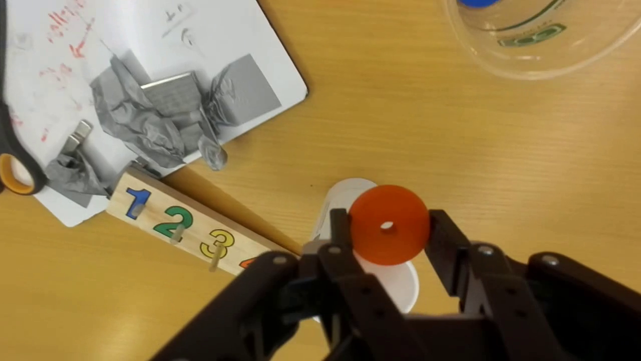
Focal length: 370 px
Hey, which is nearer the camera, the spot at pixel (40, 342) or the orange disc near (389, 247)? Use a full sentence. In the depth comparison of the spot at pixel (40, 342) and the orange disc near (389, 247), the closer one is the orange disc near (389, 247).
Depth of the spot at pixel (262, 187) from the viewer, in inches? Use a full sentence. The spot at pixel (262, 187) lies at roughly 13.7 inches from the camera.
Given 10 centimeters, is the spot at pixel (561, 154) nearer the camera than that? no
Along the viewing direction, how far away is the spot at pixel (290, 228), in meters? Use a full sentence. The camera sees the spot at pixel (290, 228) at a depth of 0.369 meters.
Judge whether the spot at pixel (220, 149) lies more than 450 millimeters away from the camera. no
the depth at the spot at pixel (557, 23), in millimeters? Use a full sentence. From the lens, the spot at pixel (557, 23) is about 259 millimeters away.
